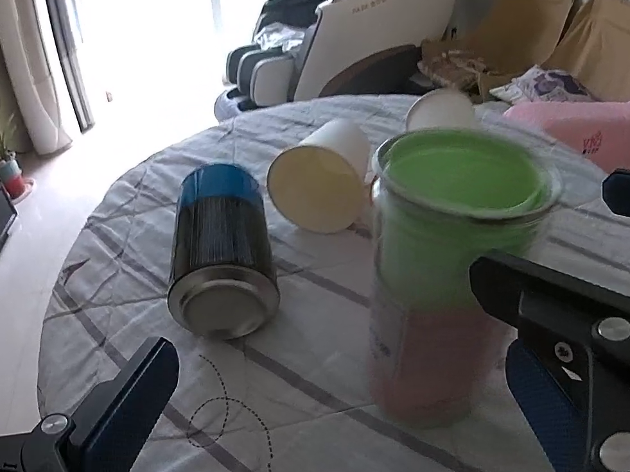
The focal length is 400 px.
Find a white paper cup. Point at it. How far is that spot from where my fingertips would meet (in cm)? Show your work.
Where the fingertips would meet: pixel (338, 328), depth ~ 13.1 cm
White paper cup: pixel (317, 181), depth ~ 28.0 cm
Forward = object depth - fingertip depth = 28.0 - 13.1 = 14.9 cm
Right of the fingertips ~ -1.5 cm
Down from the fingertips ~ -6.6 cm
Distance = sqrt(forward**2 + right**2 + down**2) = sqrt(14.9**2 + (-1.5)**2 + (-6.6)**2) = 16.4 cm
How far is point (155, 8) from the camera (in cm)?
239.8
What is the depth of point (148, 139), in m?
2.02
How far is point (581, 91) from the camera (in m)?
1.13
